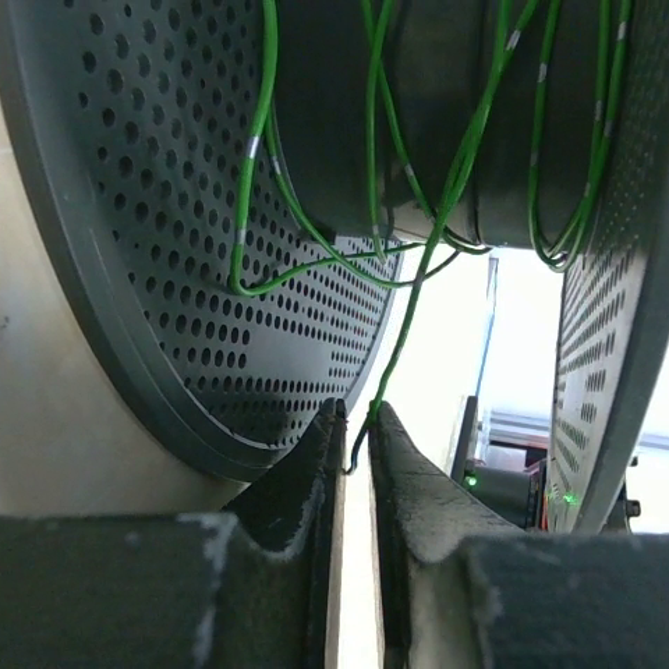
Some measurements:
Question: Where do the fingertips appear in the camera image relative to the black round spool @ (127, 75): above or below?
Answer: below

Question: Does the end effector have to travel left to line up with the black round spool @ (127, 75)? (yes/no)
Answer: yes

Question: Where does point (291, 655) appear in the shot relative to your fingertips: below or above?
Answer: below

